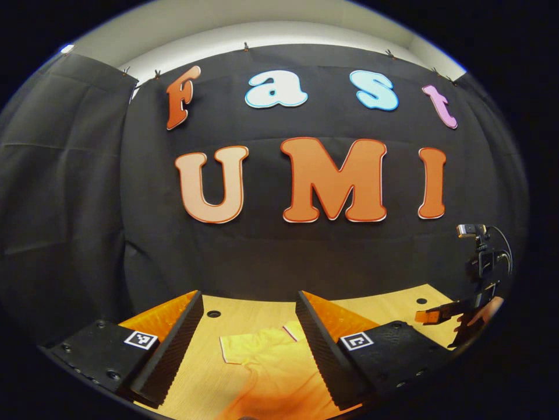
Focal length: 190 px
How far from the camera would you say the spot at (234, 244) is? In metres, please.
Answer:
Roughly 0.736 metres
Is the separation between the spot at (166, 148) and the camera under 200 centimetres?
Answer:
Yes
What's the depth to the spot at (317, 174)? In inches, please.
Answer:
Roughly 25.1 inches
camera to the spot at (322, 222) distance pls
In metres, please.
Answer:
Roughly 0.676 metres
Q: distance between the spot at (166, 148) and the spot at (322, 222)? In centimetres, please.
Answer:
Roughly 76.7 centimetres
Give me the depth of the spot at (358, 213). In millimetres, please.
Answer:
Roughly 633 millimetres
